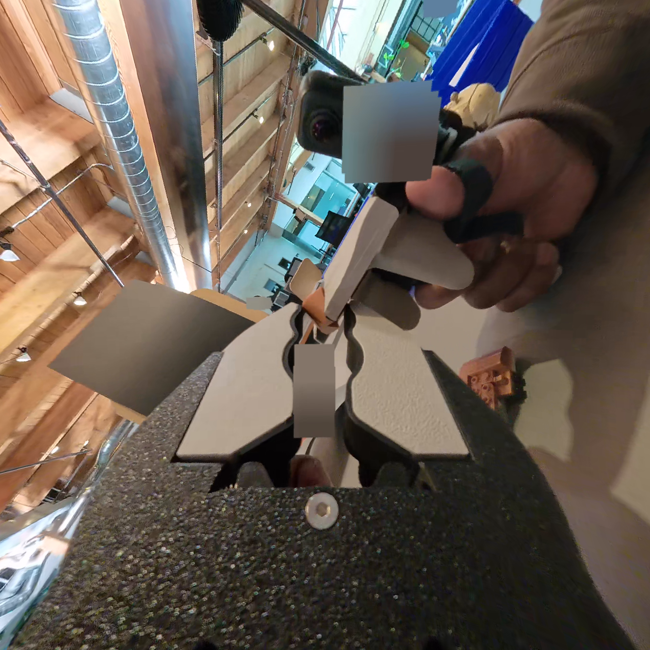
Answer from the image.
<question>Next, the distance between the white table at pixel (457,327) and the partly built brown lego assembly at pixel (489,380). Roughly is fine. Write numbers in words.</question>
<answer>nine centimetres</answer>
<question>Say whether the partly built brown lego assembly at pixel (489,380) sits closer to the lens than the white table at pixel (457,327) does. True or false?</question>
<answer>true</answer>
<question>Which object, point (165,96) or point (211,605), has more distance to the camera?</question>
<answer>point (165,96)</answer>
<question>I need to know which is nearer the camera, point (133,195) or point (31,543).</question>
<answer>point (133,195)</answer>
<question>depth of point (492,371)
Roughly is fine. Write numbers in words.</question>
<answer>seventeen centimetres</answer>
<question>How far apart, point to point, are point (211,605) and point (492,371)? Roughly is fine. Write numbers in words.</question>
<answer>eighteen centimetres</answer>
<question>Would you say point (183,209) is behind point (148,197), depth-wise, from the camera's view? True or false?</question>
<answer>true</answer>
<question>Length of the straight line joining point (183,209) and point (133,195)? Roughly is fine. Write numbers in words.</question>
<answer>ninety-nine centimetres</answer>
